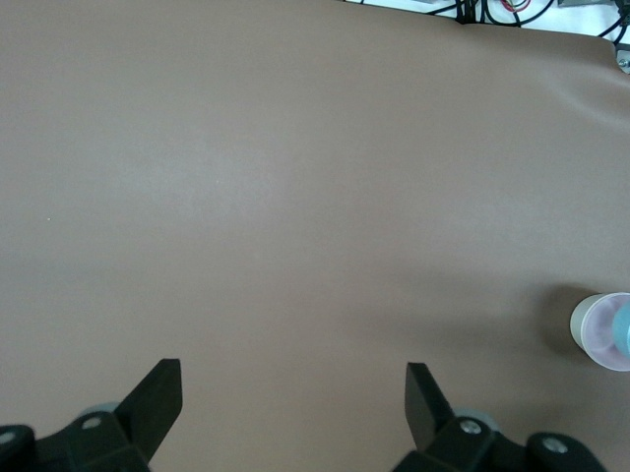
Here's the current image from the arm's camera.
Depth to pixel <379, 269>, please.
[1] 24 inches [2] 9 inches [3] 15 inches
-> [1] 24 inches
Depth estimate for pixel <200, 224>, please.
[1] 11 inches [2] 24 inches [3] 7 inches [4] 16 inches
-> [2] 24 inches
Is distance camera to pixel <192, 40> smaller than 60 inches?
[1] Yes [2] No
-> [1] Yes
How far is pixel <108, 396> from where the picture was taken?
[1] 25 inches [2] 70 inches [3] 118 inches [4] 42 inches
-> [1] 25 inches
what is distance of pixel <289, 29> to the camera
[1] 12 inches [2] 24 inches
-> [2] 24 inches
